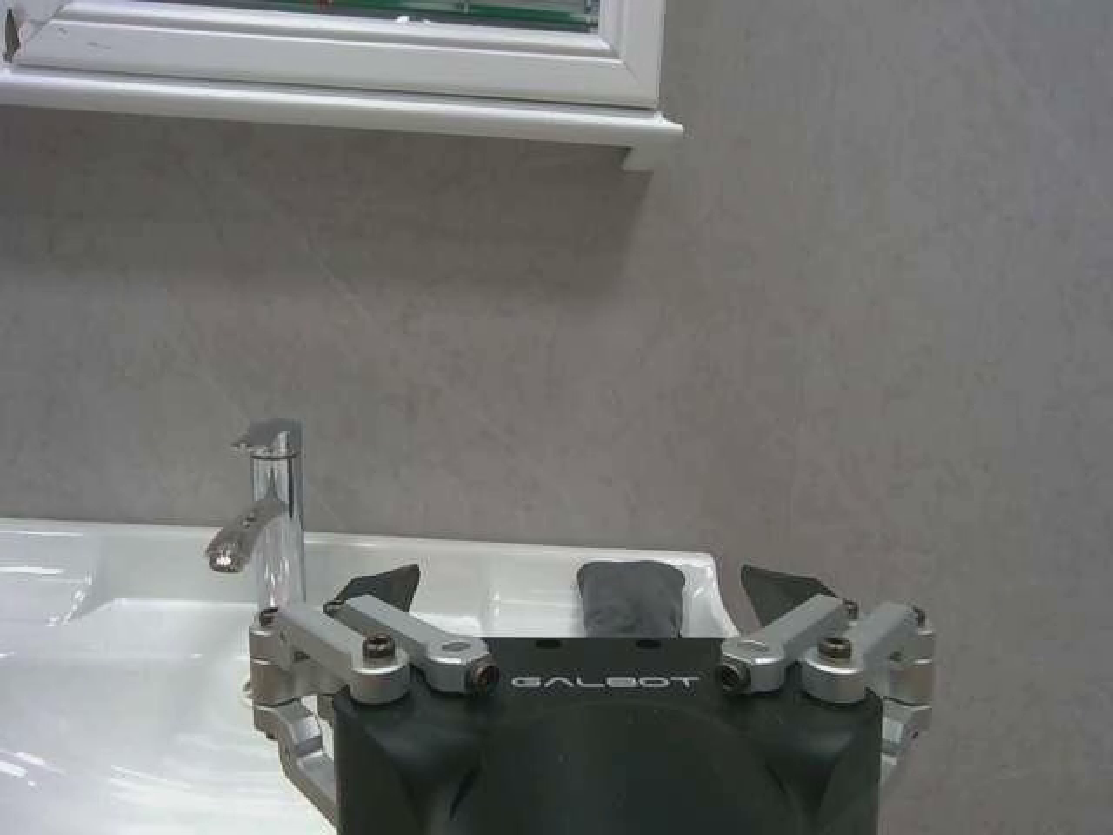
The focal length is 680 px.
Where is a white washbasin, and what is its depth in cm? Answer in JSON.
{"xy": [129, 738], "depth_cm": 54.5}
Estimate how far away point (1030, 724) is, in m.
0.72
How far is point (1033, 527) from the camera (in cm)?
68.1
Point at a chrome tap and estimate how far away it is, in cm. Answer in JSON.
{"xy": [280, 578], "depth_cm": 59.1}
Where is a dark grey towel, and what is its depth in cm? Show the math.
Position in the image: (632, 599)
Edges: (581, 600), (682, 600)
Apparent size = 682 - 581 = 101 px
Real size: about 8.7 cm
Depth = focal length * real size / apparent size = 680 * 8.7 / 101 = 58.6 cm
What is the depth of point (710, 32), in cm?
58.4
